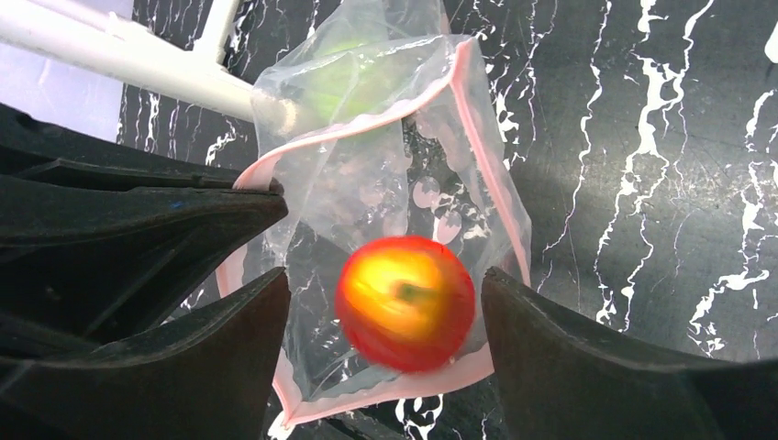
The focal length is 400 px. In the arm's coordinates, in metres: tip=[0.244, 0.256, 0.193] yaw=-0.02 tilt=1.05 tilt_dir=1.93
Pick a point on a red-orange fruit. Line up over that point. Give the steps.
Red-orange fruit: pixel (405, 302)
Going straight down, the gripper lands at: (513, 260)
Offset right in the image ≈ 0.010 m (as if seen from straight overhead; perspective puts the point's pixel left of the landing spot)
Offset up in the image ≈ -0.010 m
Image right, in the arm's axes = (cos(yaw), sin(yaw)) = (cos(-0.02), sin(-0.02)) = (1.000, -0.020)
Image up, in the arm's axes = (-sin(yaw), cos(yaw)) = (0.020, 1.000)
Move = offset right × image right + offset up × image up = 0.010 × (1.000, -0.020) + (-0.010) × (0.020, 1.000) = (0.010, -0.010) m
Target = tip + move = (0.244, 0.256) + (0.010, -0.010) = (0.254, 0.246) m
Length of the move = √(0.010² + (-0.010)²) = 0.014 m
Lined up before moving (within 0.02 m)? 0.014 < 0.02, so yes
